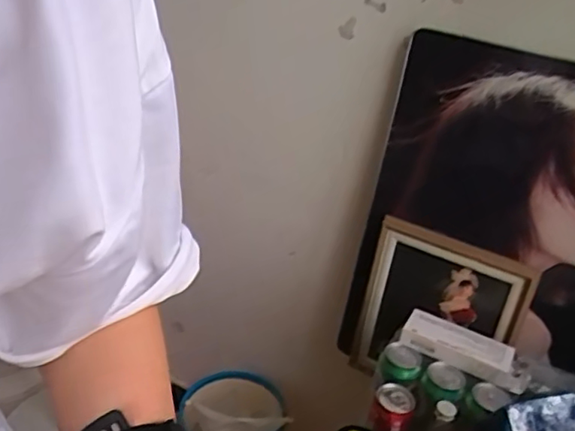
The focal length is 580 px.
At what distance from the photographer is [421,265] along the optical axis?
97.9cm

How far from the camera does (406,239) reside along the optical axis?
97.8 centimetres

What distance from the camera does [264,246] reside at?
4.561 ft

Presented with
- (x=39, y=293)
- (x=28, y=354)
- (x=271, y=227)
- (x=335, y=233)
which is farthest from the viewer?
(x=271, y=227)

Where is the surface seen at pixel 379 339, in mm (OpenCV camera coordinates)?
(165, 223, 1043)

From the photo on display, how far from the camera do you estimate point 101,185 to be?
0.263 metres

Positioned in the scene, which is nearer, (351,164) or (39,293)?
(39,293)

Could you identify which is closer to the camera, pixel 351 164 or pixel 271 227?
pixel 351 164

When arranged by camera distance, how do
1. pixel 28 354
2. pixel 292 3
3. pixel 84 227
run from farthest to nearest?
pixel 292 3, pixel 28 354, pixel 84 227

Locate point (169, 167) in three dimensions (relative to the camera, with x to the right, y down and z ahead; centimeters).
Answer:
(-7.0, -2.9, 34.2)

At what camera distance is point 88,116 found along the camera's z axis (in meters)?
0.245

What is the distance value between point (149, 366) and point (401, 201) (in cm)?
68.7

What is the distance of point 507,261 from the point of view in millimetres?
915

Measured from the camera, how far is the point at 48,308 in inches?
11.74

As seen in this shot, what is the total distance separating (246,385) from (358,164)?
0.625 metres

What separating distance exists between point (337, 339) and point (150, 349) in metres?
0.826

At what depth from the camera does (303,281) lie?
4.144 feet

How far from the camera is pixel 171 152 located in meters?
0.339

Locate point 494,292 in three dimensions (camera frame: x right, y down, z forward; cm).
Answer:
(33.0, 12.2, 92.2)

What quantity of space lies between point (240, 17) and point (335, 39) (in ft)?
0.639

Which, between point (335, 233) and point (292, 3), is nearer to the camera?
point (292, 3)

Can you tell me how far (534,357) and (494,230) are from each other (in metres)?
0.212

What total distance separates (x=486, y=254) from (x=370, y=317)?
241 millimetres
